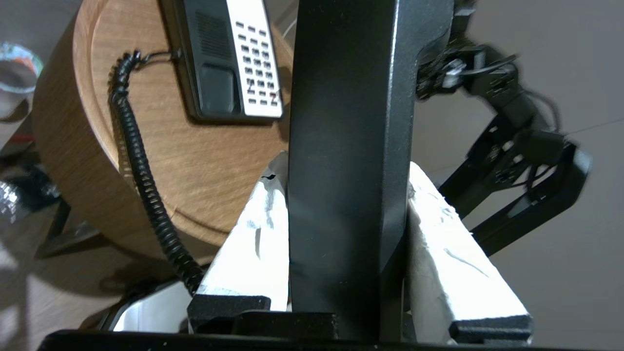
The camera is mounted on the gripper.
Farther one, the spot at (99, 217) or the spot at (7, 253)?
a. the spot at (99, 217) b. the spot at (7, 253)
b.

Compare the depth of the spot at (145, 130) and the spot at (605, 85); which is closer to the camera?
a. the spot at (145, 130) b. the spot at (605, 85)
a.

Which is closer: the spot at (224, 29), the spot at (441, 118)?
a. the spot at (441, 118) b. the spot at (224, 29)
b.

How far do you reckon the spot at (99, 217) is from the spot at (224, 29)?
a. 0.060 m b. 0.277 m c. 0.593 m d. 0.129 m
b.

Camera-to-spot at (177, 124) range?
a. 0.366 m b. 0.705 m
a.

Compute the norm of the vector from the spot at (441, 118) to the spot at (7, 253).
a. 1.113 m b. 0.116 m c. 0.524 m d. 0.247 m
a.

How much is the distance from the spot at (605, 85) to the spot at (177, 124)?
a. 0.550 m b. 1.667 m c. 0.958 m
c.

